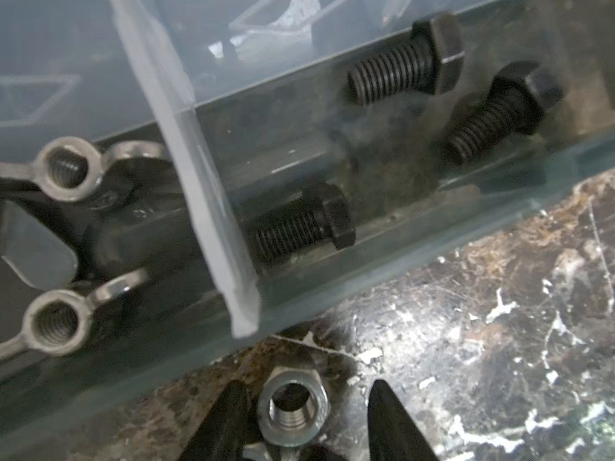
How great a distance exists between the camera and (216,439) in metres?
0.068

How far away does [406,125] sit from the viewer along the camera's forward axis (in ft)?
0.367

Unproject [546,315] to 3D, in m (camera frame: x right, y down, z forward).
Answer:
(0.100, 0.033, 0.120)

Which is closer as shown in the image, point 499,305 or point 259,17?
point 259,17

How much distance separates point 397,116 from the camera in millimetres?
111

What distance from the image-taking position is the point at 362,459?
110mm

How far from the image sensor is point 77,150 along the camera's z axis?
3.15 inches

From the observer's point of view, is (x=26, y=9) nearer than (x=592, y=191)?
Yes

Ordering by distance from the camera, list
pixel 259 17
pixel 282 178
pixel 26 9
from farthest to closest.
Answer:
pixel 282 178 > pixel 259 17 > pixel 26 9

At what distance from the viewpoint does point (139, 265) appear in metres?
0.097

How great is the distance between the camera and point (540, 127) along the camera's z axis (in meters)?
0.119

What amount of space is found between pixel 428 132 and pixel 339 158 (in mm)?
37

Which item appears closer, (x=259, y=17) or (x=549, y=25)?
(x=259, y=17)

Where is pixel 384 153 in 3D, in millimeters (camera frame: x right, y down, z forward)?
(29, -27, 111)

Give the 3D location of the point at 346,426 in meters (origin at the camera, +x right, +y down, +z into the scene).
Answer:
(0.015, 0.070, 0.109)

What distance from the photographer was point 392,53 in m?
0.094

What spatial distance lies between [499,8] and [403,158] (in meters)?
0.070

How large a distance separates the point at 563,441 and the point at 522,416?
0.074 feet

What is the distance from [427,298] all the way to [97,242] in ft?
0.393

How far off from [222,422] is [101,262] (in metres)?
0.063

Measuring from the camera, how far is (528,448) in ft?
0.390

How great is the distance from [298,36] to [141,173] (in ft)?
0.194

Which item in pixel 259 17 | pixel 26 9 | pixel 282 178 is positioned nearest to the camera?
pixel 26 9
